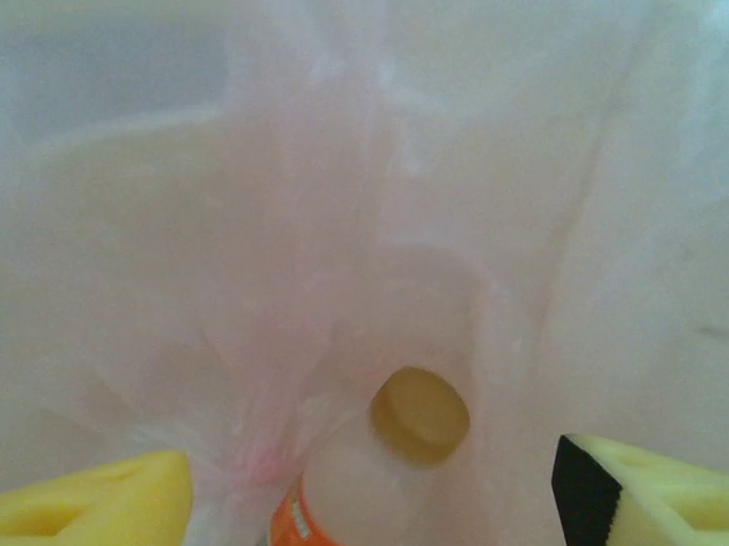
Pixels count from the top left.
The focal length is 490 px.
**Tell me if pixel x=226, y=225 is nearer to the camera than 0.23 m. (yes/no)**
yes

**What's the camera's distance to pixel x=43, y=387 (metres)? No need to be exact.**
0.17 m

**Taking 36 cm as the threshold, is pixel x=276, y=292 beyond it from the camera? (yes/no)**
no

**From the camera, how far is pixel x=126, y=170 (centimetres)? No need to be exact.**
11 cm

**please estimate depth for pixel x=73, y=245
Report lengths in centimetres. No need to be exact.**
12 cm

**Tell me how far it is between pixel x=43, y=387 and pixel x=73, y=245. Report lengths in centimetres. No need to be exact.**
8 cm

